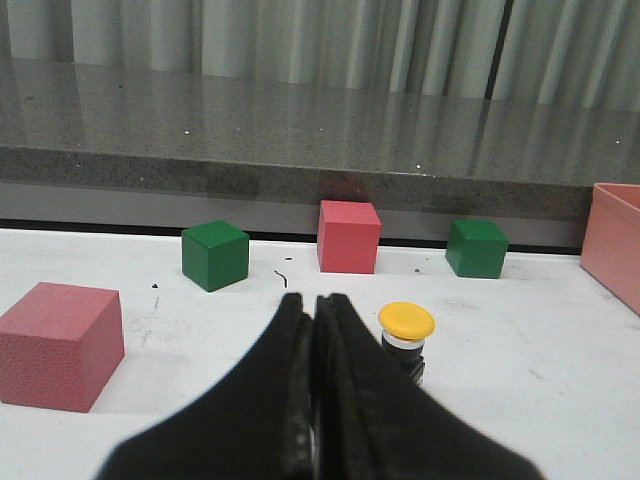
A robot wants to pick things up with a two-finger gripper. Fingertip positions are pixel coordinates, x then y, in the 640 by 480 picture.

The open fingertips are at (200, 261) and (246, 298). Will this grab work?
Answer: No

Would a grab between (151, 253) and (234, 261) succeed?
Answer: No

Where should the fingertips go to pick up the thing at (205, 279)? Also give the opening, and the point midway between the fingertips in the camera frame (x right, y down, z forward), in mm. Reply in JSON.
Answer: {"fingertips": [[176, 254], [253, 267]], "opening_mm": 81, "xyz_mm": [-107, 43, 493]}

